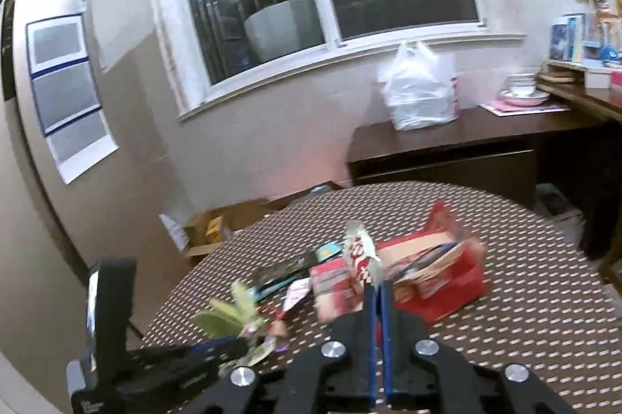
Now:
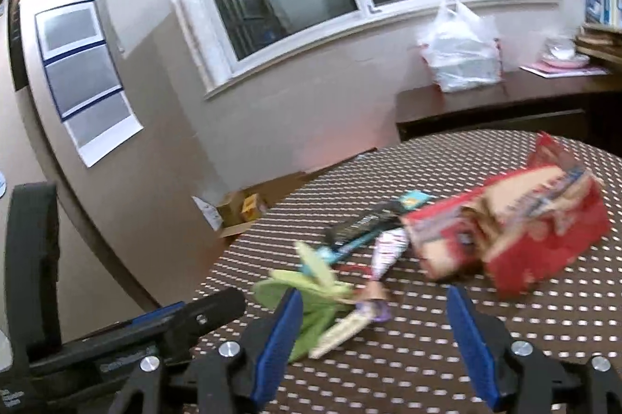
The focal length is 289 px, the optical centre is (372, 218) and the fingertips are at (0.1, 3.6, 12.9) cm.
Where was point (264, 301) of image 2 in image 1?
[204, 327]
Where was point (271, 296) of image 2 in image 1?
[208, 324]
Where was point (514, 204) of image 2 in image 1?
[385, 271]
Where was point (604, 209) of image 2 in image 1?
[486, 272]
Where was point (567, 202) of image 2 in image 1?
[433, 271]
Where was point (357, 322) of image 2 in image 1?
[263, 351]
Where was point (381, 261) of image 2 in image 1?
[289, 305]
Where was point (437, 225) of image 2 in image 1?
[335, 279]
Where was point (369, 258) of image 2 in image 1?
[282, 300]
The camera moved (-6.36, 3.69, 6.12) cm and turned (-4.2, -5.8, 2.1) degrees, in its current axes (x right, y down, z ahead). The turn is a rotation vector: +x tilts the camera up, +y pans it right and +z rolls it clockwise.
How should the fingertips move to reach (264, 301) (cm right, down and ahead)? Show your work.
Same point in image 1: (204, 327)
Lens distortion: too large to triangulate
Depth ≈ 22.0 cm
Right of the camera ≈ -9.0 cm
Down from the camera ≈ 6.9 cm
Offset = (right, down, depth) − fingertips = (-9.0, 6.9, 22.0) − (0.1, 3.6, 12.9) = (-9.1, 3.3, 9.1) cm
Between the fingers? no
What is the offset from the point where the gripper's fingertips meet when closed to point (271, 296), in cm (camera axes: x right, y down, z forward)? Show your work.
Same point in image 1: (208, 324)
Lens distortion: too large to triangulate
Depth ≈ 21.8 cm
Right of the camera ≈ -8.3 cm
Down from the camera ≈ 6.4 cm
Offset = (right, down, depth) − fingertips = (-8.3, 6.4, 21.8) − (0.1, 3.6, 12.9) = (-8.4, 2.8, 8.9) cm
Between the fingers? no
